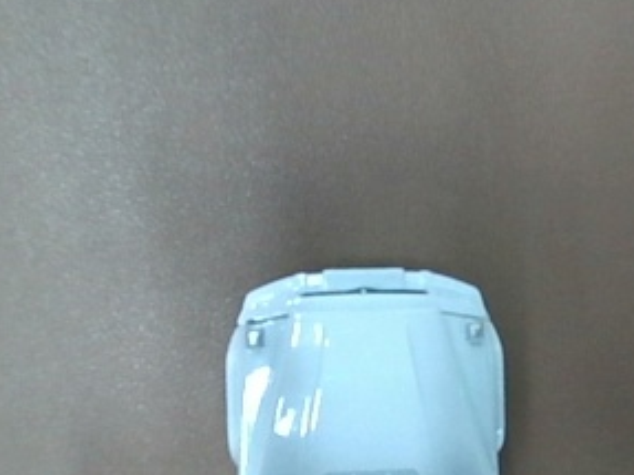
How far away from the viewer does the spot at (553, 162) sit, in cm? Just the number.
17.7

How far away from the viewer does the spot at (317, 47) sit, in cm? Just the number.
17.8

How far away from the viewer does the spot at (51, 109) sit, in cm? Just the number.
17.8

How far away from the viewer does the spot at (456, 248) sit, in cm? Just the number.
17.7

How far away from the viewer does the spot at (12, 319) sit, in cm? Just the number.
17.7

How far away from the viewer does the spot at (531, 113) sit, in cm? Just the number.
17.7

